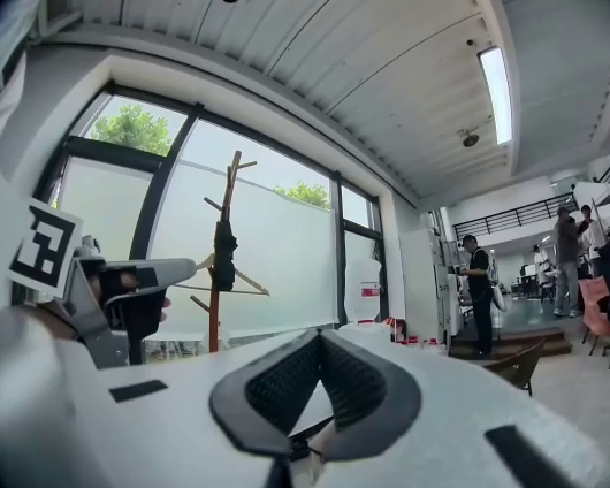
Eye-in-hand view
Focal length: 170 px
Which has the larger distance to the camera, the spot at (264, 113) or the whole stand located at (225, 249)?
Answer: spot at (264, 113)
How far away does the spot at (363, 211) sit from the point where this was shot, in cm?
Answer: 253.7
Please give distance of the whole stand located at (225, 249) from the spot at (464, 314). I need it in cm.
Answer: 484.4
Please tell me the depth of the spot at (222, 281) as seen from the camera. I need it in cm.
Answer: 55.7
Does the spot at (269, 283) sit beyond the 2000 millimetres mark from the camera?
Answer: Nope
